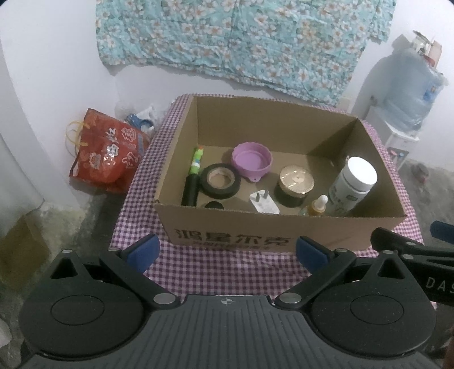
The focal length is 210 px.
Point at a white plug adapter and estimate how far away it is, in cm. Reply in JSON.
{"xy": [264, 203], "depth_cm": 26.8}
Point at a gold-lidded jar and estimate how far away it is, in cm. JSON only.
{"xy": [294, 184], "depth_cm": 29.9}
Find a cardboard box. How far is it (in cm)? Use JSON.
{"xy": [281, 230], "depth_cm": 22.1}
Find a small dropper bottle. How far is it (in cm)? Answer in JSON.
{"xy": [318, 209], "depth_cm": 22.5}
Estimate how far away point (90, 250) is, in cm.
70.5
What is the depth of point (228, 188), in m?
0.324
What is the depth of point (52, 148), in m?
0.558
